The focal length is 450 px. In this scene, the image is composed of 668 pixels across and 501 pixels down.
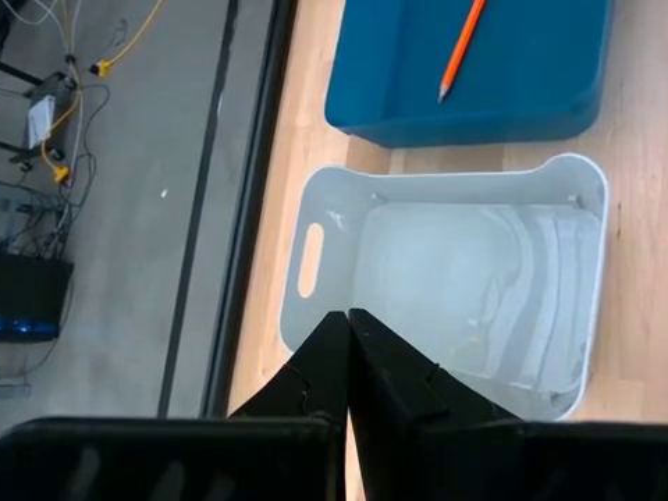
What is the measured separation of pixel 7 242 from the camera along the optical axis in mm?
2453

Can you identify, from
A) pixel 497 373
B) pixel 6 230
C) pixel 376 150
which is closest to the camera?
pixel 497 373

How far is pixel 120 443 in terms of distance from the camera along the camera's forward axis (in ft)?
0.111

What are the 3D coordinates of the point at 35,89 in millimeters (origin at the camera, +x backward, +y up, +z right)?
(-2966, 1110, -2059)

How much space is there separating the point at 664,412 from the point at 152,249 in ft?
6.837

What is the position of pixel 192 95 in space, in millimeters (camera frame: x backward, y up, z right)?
(-2084, 731, -667)

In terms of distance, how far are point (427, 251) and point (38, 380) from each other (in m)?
2.931

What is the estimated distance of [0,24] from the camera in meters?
3.456

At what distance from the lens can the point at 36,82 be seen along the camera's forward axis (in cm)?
289.9

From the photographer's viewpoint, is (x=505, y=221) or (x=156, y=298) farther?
(x=156, y=298)

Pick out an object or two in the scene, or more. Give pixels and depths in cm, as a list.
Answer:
- white bin (454, 291): 33.6 cm

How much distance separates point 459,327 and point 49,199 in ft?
9.782

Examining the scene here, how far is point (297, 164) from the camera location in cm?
45.5

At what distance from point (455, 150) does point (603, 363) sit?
0.178m

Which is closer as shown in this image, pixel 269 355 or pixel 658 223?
pixel 658 223

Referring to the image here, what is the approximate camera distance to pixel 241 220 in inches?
18.46

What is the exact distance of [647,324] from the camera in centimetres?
26.9

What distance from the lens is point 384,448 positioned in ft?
0.260
